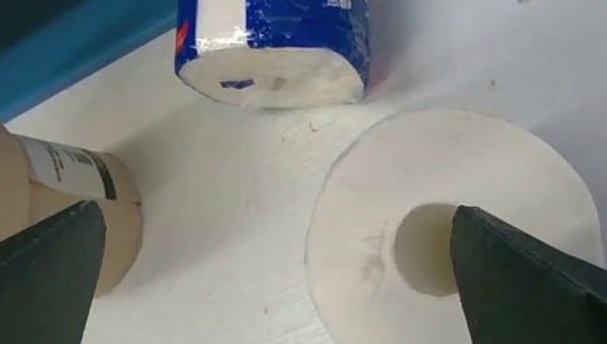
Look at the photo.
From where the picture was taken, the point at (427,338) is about 8.6 in away.
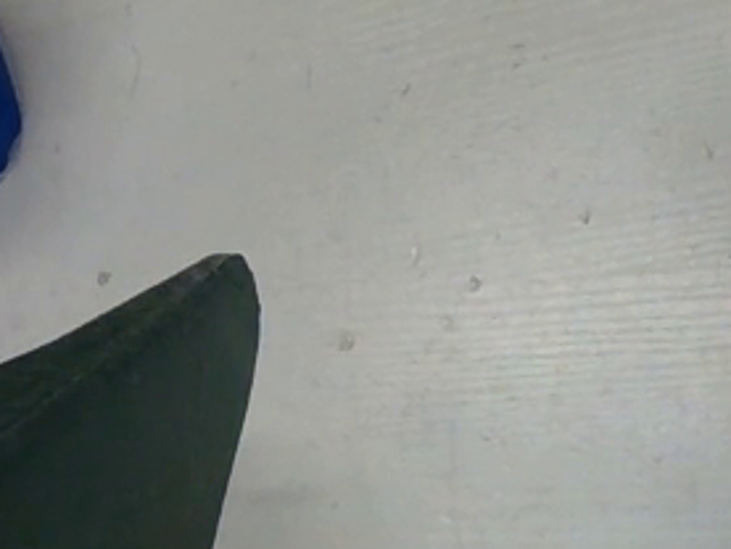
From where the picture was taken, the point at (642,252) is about 12.2 in away.
